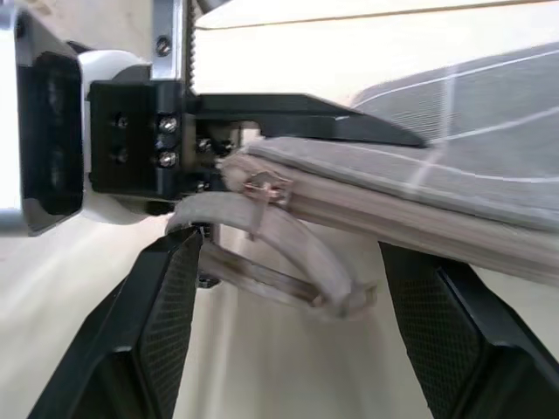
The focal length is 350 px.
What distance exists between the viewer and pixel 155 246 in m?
0.078

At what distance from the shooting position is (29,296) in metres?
0.269

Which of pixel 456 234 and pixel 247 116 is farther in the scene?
pixel 247 116

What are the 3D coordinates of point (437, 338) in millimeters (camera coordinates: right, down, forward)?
(31, 25, 66)

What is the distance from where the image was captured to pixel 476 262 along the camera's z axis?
2.54 inches

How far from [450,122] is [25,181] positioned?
0.385 ft

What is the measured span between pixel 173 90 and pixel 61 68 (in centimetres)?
3.0

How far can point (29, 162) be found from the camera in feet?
0.272

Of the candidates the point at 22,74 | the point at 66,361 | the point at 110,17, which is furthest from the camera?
the point at 110,17

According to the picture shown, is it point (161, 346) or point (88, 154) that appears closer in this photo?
point (161, 346)

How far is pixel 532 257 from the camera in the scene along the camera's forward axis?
63 mm

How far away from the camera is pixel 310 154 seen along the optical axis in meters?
0.085

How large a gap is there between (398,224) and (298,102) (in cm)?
5.5

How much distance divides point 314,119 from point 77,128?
71mm

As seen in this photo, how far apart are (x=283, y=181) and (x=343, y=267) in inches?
0.97

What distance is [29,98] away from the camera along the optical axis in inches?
3.23

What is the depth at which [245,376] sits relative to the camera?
0.136 meters

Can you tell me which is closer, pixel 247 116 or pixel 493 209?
pixel 493 209

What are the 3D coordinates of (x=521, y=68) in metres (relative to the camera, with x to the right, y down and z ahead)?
(0.073, -0.041, 0.101)

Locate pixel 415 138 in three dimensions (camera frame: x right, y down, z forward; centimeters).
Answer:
(4.0, -2.0, 9.8)

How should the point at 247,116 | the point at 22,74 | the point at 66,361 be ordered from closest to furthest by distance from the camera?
1. the point at 66,361
2. the point at 22,74
3. the point at 247,116

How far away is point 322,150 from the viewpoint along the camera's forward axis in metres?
0.087

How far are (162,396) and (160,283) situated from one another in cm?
2.1
